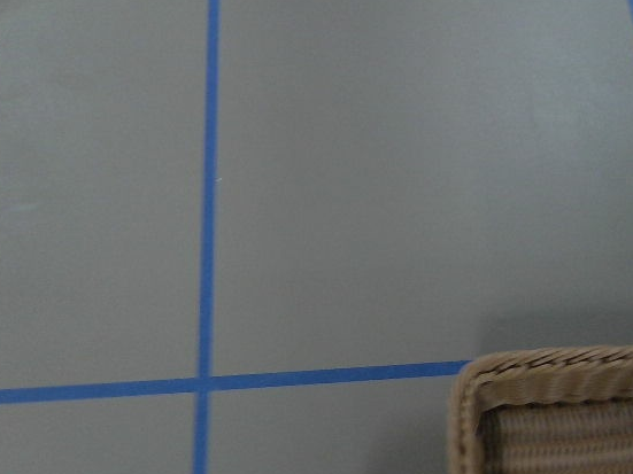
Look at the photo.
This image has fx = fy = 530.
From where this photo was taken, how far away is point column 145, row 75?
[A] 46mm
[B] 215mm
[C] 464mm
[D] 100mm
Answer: [C] 464mm
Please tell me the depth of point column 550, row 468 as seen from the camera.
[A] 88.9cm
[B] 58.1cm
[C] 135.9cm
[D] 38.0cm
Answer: [D] 38.0cm
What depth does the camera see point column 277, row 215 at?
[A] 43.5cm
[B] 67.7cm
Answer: [A] 43.5cm
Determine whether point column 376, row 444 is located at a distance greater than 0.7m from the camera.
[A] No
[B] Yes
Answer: [A] No
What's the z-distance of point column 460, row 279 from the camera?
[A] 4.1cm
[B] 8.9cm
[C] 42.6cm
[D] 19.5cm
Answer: [C] 42.6cm
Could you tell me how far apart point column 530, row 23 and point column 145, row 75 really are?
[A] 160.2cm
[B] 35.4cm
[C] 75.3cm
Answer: [B] 35.4cm
